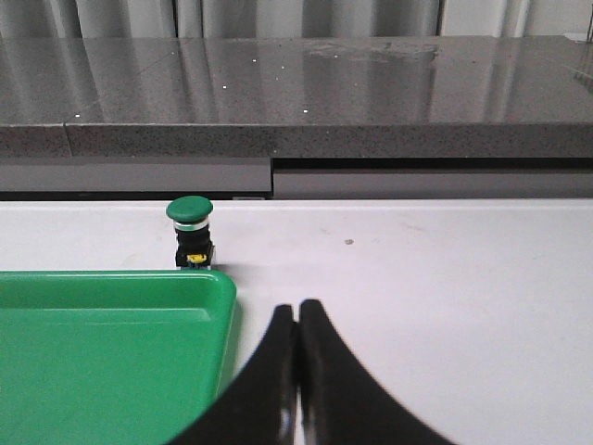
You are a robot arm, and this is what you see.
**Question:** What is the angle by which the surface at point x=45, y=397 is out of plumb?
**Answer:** 88°

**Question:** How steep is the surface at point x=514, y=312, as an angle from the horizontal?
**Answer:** 0°

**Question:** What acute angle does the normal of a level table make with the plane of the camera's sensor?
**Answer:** 31°

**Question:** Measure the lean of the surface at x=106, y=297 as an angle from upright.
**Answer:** 20°

